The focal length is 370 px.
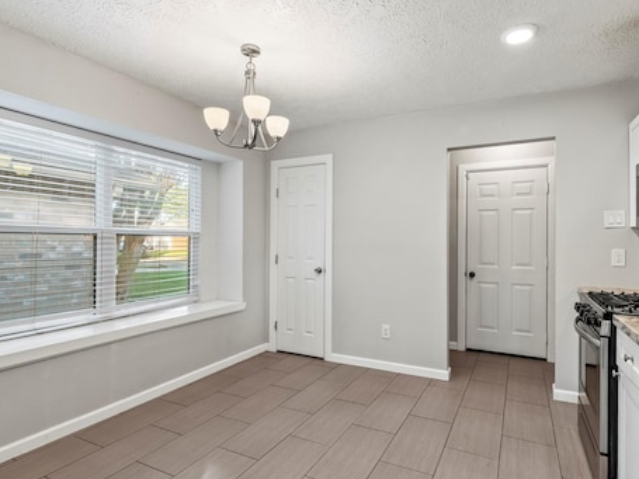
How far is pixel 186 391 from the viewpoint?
309 cm

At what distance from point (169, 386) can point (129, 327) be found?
0.65 m

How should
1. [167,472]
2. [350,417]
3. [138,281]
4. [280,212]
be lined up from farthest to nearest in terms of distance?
[280,212]
[138,281]
[350,417]
[167,472]

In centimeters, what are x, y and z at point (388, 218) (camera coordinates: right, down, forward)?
(67, -20, 349)

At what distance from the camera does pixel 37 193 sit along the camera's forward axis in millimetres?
2600

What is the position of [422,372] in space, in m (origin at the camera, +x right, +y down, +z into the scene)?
(0.95, 1.23, 3.30)

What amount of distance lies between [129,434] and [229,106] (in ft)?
8.63

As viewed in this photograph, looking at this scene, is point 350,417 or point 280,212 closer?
point 350,417

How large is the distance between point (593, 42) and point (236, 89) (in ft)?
7.97

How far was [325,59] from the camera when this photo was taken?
7.95ft

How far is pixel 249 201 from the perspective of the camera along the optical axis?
3937mm

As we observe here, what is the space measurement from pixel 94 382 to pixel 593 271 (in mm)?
3679

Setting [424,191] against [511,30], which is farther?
[424,191]

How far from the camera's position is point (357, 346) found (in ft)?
12.0

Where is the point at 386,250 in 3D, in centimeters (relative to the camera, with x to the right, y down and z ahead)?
(66, 11, 350)

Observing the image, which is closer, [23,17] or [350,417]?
[23,17]

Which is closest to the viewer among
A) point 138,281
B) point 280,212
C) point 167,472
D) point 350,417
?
point 167,472

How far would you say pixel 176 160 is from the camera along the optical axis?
3532 millimetres

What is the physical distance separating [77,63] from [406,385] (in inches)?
133

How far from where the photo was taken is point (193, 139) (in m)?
3.29

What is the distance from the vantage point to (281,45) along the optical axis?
226 cm

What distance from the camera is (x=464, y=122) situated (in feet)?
10.3

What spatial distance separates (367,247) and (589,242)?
184cm
